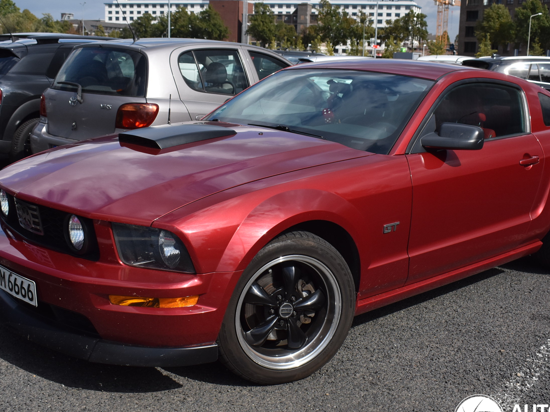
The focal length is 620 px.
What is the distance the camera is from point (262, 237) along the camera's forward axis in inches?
103

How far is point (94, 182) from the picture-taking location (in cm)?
280

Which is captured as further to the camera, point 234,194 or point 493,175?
point 493,175

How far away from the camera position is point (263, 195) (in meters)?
2.69

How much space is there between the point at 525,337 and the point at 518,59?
35.4 feet

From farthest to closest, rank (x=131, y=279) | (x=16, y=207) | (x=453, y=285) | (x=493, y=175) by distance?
1. (x=453, y=285)
2. (x=493, y=175)
3. (x=16, y=207)
4. (x=131, y=279)

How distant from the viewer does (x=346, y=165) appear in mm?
3086

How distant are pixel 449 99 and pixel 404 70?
14.7 inches

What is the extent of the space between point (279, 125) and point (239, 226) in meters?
1.28

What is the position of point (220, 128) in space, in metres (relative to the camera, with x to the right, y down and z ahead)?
(-0.32, -0.45, 3.61)

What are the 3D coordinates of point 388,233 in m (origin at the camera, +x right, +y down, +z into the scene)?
(0.58, 0.14, 3.19)

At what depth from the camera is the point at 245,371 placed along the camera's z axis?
2.76 meters

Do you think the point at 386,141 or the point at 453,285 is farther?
the point at 453,285

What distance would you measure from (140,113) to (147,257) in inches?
128

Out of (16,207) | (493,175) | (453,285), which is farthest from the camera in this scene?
(453,285)

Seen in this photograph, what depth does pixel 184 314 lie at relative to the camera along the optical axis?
2502 millimetres

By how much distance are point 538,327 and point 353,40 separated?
73.0m

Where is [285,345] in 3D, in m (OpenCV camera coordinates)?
(0.05, 0.67, 2.97)

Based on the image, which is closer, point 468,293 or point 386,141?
point 386,141

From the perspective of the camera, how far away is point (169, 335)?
2534 mm

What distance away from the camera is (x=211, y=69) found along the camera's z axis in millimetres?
6363

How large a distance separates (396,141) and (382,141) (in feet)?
0.25

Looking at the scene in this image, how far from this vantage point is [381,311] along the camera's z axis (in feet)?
12.7
